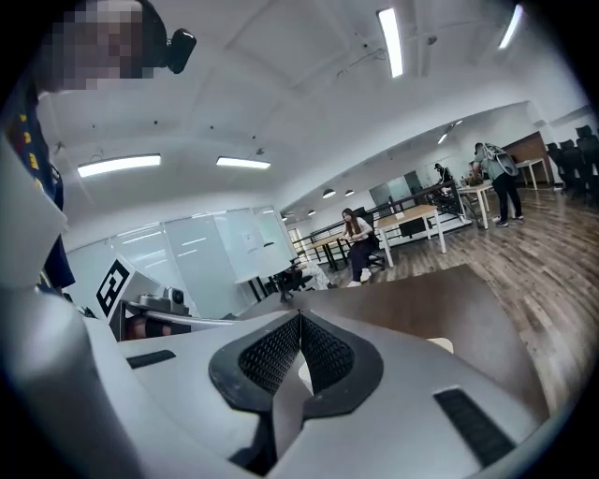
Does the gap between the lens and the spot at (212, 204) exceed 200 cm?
yes
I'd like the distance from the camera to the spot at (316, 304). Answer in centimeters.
66
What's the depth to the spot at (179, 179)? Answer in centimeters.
247
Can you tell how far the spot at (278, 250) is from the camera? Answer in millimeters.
866
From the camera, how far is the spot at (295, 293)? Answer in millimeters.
926
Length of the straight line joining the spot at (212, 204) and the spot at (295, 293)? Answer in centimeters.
318
